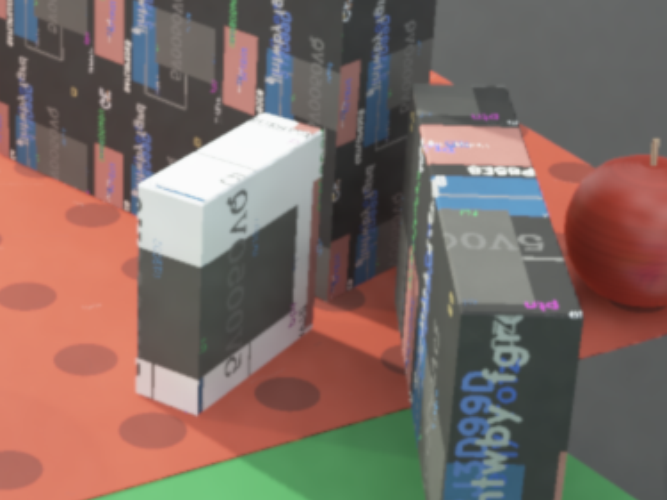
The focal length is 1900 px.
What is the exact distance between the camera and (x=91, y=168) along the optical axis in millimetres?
795

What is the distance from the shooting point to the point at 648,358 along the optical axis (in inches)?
44.29

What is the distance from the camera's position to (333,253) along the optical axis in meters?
0.721

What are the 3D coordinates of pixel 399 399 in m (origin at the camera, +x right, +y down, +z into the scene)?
(0.023, 0.052, 0.669)

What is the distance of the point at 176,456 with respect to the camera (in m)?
0.629

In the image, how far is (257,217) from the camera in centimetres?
64.9

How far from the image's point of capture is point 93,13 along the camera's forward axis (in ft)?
2.504

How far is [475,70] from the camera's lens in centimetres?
118.9

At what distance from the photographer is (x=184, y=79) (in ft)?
2.431

